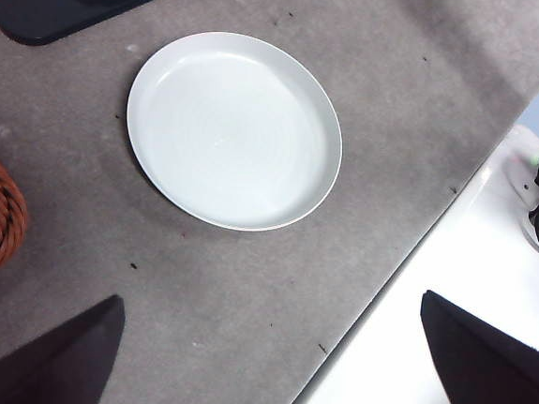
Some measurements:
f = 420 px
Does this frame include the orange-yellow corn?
No.

